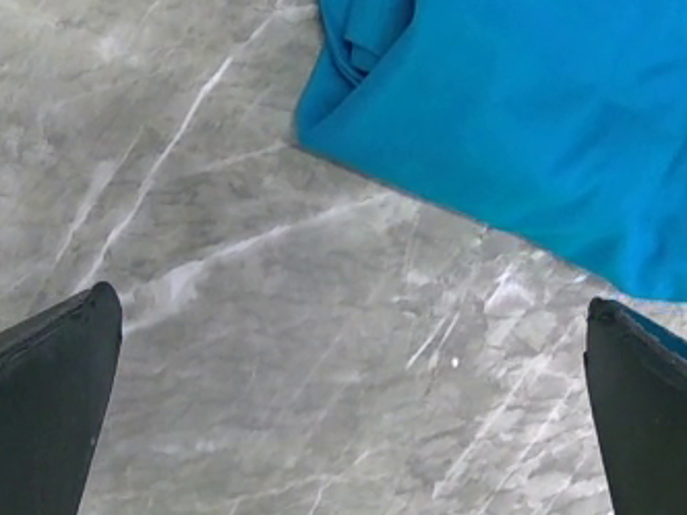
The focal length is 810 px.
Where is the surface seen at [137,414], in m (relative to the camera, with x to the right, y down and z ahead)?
(-0.068, 0.052, 0.275)

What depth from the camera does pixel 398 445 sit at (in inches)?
12.94

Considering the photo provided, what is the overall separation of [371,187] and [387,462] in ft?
0.37

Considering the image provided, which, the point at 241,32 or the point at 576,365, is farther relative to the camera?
the point at 576,365

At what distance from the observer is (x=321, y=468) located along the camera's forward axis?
315mm

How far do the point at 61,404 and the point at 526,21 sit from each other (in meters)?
0.21

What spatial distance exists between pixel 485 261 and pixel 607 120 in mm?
73

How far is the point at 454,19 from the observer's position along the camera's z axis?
0.26 metres

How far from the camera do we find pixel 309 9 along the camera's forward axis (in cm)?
26.5

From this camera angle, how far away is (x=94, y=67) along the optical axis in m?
0.24

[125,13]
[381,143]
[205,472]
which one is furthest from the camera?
[205,472]

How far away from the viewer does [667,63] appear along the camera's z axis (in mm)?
306

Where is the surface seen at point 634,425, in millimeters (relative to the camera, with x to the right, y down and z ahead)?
(43, 25, 119)

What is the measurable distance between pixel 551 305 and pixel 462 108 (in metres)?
0.12

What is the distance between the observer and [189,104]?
25.6cm

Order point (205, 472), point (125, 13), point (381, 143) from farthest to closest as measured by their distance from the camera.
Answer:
point (205, 472), point (381, 143), point (125, 13)

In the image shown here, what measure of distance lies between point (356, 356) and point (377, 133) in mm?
92

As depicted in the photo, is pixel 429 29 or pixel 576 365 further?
pixel 576 365

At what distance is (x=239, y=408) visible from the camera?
0.29 m

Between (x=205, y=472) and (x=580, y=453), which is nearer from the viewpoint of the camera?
(x=205, y=472)

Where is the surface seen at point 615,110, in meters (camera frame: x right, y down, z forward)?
(0.103, -0.055, 0.298)

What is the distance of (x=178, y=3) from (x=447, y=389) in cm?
18.3

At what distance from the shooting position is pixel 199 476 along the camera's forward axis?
0.29 metres
